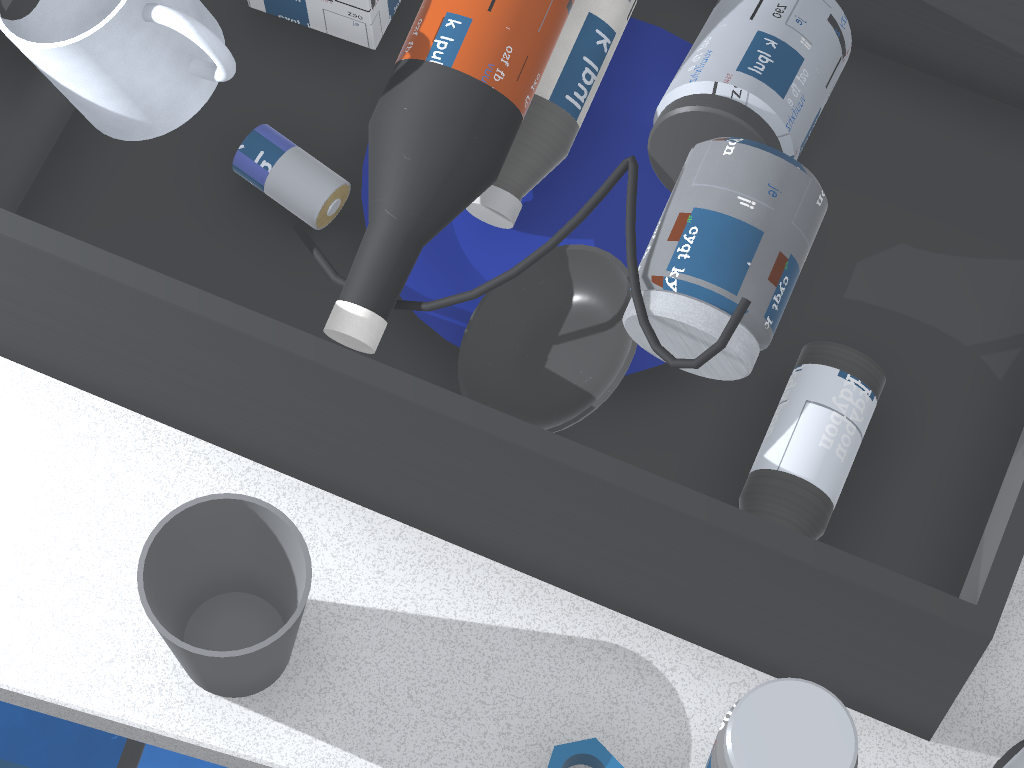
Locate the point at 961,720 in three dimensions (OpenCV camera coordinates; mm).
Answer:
(241, 181, 1479)

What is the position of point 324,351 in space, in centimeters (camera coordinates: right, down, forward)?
(-9.3, -1.6, 136.6)

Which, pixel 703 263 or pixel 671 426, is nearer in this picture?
pixel 703 263

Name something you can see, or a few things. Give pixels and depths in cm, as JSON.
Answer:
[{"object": "mug", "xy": [127, 60], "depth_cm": 143.3}, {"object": "cup", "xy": [226, 590], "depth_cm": 148.5}]

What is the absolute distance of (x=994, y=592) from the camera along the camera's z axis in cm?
132.8

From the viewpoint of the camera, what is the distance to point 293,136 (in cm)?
160.5

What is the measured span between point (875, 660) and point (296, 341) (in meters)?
0.336

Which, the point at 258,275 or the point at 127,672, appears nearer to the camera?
the point at 127,672

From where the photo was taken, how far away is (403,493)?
1473 mm

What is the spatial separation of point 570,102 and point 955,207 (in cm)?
23.7

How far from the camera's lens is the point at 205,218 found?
158.1cm

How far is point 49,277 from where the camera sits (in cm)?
141.1

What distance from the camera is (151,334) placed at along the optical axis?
1.422 meters

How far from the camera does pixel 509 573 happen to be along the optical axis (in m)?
1.503

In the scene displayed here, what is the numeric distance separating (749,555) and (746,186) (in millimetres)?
197

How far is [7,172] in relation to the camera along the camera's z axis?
1538 millimetres

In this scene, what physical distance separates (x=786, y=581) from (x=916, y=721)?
0.146 metres

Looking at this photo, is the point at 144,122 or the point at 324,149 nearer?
the point at 144,122
